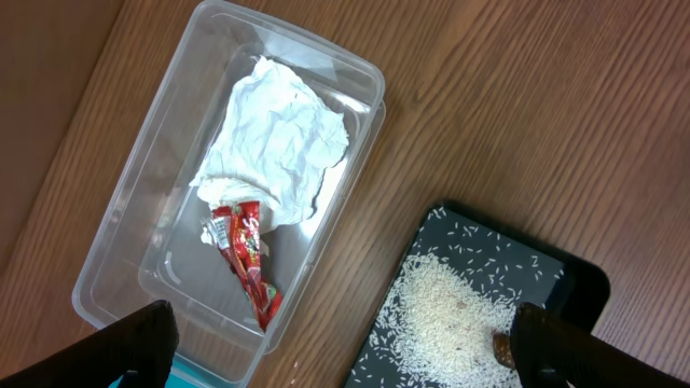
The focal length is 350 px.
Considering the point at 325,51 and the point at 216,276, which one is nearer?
the point at 325,51

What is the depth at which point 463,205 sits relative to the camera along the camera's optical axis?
1.240 feet

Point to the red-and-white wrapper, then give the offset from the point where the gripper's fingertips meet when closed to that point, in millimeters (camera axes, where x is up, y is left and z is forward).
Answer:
(247, 253), offset (-27, 95, 259)

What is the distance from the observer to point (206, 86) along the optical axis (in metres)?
0.39

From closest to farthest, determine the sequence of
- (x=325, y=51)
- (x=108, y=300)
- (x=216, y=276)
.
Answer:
(x=325, y=51) → (x=108, y=300) → (x=216, y=276)

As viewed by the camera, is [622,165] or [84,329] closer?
[622,165]

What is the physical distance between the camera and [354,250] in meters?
0.40

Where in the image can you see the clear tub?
[128,248]

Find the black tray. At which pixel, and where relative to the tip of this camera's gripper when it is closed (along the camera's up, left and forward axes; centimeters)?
(561, 268), offset (-4.5, -22.8, 26.6)

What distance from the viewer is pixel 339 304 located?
0.40m

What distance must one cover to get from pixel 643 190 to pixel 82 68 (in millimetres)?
652

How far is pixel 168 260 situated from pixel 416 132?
0.33 m

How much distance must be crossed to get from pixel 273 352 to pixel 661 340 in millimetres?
409

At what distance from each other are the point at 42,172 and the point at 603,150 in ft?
2.17

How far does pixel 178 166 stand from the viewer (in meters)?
0.41

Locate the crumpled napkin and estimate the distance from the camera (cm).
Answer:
[279, 140], 37.5 cm

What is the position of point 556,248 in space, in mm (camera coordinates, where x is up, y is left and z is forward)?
(-59, -225, 363)

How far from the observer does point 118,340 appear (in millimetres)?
72

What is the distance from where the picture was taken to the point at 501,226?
37.0 cm

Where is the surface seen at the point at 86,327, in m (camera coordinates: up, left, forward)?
(-0.172, 0.324, 0.440)

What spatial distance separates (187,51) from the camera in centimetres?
31.6
